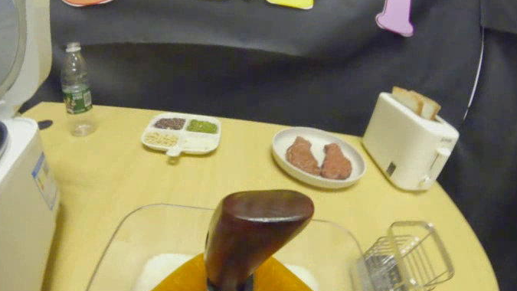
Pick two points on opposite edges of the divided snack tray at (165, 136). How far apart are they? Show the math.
True size ≈ 17.4 cm
Opposite edges: (143, 131), (220, 139)
Apparent size = √((220 - 143)² + (139 - 131)²) = 77 px
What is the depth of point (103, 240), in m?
0.277
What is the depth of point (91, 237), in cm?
27.7
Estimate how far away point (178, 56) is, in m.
0.663
